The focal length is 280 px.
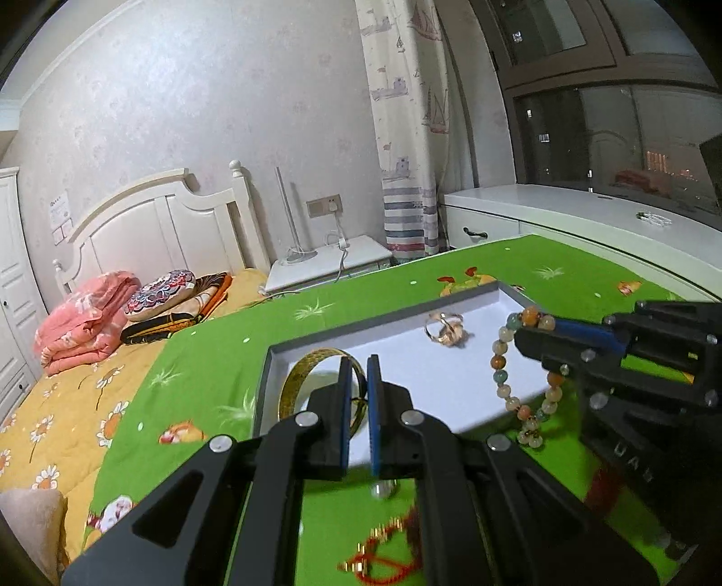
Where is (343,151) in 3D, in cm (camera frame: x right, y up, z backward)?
(-8.3, 73.2, -126.5)

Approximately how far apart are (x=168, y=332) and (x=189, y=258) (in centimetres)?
55.0

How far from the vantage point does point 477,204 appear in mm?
736

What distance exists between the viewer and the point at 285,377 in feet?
0.93

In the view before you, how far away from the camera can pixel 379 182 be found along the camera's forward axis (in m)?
1.36

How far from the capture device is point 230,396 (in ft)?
0.89

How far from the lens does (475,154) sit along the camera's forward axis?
91.3 centimetres

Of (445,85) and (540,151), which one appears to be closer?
(445,85)

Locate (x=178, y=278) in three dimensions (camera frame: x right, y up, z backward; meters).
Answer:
(-0.756, 0.075, -0.979)

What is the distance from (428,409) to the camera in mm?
213

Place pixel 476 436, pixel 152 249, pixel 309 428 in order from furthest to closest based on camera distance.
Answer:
pixel 152 249 → pixel 476 436 → pixel 309 428

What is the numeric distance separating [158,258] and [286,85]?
3.694 ft

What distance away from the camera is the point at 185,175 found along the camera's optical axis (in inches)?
43.31

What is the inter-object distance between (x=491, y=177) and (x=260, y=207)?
1.07m

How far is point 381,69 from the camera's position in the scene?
2.974ft

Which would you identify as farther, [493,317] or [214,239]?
[214,239]

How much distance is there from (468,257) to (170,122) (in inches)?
60.75
